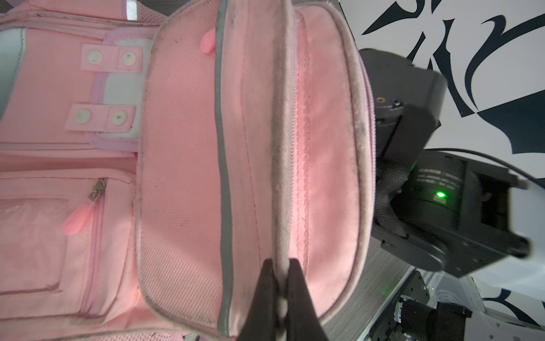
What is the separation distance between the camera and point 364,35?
574 millimetres

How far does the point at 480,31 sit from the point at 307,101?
1.836 ft

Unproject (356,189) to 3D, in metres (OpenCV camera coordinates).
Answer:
(0.037, 0.011, 0.092)

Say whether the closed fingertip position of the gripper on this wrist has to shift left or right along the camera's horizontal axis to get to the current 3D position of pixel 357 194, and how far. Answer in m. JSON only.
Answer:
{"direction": "right", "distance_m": 0.039}

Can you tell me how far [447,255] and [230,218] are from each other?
0.152m

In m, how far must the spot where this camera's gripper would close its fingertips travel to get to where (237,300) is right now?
0.031

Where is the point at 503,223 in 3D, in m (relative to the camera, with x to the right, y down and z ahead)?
(0.139, 0.034, 0.118)

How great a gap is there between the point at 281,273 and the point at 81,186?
0.652 feet

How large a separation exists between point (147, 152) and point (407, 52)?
0.631 metres

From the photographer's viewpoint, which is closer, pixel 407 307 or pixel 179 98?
pixel 179 98

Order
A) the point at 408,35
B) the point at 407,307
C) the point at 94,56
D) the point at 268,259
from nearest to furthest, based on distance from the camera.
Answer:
the point at 268,259 → the point at 94,56 → the point at 407,307 → the point at 408,35

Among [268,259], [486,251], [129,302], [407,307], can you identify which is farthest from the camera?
[407,307]

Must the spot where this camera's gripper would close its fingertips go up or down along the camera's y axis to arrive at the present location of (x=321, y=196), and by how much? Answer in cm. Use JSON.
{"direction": "up", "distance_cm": 3.6}

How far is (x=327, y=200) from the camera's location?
0.095 m

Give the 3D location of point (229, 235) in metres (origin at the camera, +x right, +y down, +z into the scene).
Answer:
(-0.028, 0.038, 0.109)

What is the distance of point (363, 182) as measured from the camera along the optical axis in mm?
91

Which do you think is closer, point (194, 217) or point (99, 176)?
point (194, 217)

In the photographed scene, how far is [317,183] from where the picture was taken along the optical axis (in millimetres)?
96

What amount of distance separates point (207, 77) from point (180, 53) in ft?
0.104

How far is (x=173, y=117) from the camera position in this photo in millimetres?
140

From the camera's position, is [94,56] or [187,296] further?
[94,56]

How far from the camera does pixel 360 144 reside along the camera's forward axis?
0.088 metres

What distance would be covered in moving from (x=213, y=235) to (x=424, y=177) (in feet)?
0.493

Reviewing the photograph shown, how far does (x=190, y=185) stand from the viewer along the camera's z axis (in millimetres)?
131

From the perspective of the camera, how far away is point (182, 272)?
122 mm

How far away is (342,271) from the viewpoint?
0.323 feet

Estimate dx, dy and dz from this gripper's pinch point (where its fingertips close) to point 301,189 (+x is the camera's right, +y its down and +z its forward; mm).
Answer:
(13, -39, 2)
